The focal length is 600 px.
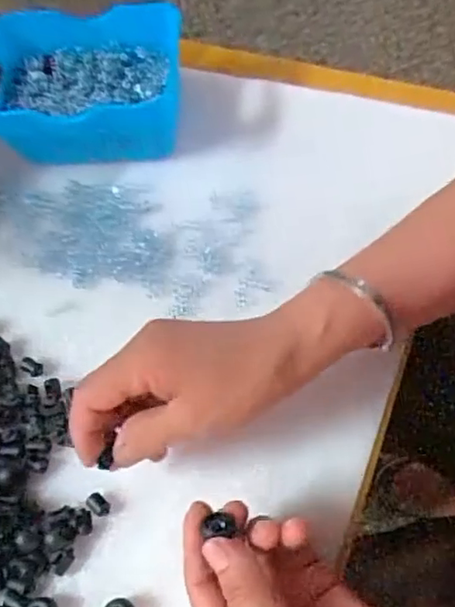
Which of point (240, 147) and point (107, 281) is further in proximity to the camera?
point (240, 147)

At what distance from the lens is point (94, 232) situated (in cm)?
45.0

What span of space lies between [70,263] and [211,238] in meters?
0.103

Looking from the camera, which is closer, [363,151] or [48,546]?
[48,546]

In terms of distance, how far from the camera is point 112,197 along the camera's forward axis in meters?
0.464

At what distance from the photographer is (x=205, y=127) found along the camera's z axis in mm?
470

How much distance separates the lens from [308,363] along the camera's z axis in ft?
1.018

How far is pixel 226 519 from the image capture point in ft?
0.961

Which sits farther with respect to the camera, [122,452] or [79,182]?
[79,182]

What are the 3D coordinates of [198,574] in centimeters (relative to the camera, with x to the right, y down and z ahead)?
(-1.5, 13.5, 29.5)

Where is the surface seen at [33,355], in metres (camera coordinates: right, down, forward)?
(-0.132, 0.036, 0.421)

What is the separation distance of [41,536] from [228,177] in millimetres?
279

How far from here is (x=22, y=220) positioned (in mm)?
465

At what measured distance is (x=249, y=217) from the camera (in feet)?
1.469

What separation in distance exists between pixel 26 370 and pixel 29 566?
0.125 metres

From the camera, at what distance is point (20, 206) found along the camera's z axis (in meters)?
0.470

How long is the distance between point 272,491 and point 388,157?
0.873 feet

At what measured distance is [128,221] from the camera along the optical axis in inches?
17.78

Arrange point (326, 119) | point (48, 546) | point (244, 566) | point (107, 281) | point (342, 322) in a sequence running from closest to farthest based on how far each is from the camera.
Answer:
point (244, 566), point (342, 322), point (48, 546), point (107, 281), point (326, 119)

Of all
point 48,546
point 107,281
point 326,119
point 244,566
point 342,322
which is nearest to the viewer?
point 244,566

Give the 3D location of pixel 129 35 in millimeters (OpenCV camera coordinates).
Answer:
(-74, -205, 475)

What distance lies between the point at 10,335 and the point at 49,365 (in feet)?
0.128

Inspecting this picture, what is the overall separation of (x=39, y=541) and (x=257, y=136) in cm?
32.7
